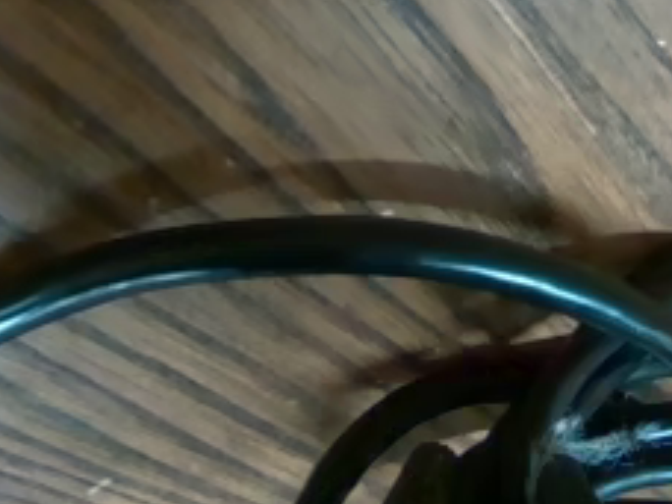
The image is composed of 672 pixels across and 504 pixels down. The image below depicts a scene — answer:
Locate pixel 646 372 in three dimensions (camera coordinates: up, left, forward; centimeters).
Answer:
(-1.4, -3.6, 10.8)

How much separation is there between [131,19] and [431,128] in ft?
0.093

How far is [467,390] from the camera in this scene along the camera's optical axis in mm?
109

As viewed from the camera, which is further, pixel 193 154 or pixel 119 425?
pixel 119 425

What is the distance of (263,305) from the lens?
9.7cm

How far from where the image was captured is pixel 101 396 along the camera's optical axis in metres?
0.100

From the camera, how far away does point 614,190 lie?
0.100 m

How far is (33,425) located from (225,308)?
0.022 m

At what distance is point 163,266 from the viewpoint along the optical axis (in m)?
0.084

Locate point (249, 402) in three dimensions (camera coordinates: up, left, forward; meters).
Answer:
(-0.016, 0.009, 0.107)

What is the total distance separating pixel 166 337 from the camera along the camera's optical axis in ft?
0.318

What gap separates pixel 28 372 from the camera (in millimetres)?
95

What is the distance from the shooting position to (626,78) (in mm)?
90

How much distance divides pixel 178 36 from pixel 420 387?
52 millimetres

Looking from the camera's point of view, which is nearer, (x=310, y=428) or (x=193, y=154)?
(x=193, y=154)

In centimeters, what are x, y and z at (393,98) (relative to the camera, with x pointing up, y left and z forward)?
(1.4, -0.5, 8.4)

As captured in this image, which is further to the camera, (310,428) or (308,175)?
(310,428)

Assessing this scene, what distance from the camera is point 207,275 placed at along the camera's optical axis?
3.35 inches

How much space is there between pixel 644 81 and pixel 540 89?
0.038 ft

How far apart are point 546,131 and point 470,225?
0.042 ft
